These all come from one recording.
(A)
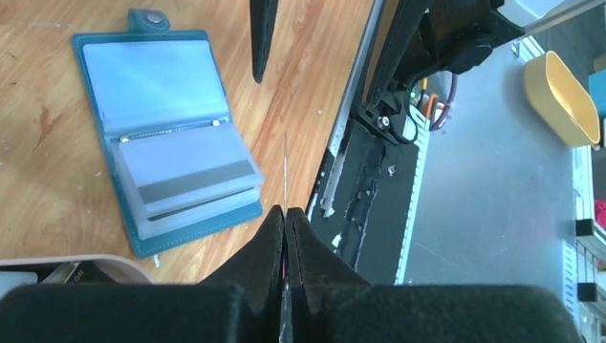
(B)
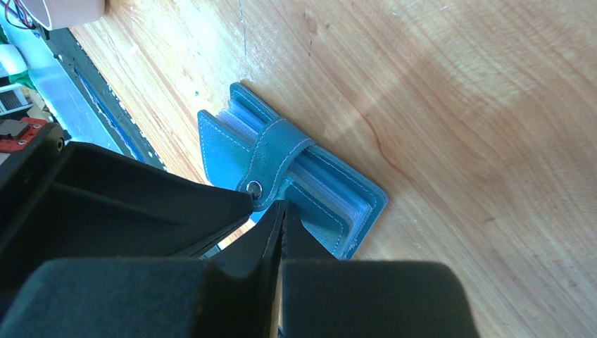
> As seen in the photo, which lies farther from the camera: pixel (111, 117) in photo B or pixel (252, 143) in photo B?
Pixel (111, 117) in photo B
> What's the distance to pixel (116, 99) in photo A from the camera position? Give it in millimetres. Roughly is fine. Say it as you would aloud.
Two hundred seventy-one millimetres
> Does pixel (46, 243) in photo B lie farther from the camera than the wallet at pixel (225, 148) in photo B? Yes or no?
No
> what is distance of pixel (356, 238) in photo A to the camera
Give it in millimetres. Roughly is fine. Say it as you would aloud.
Three hundred ninety-two millimetres
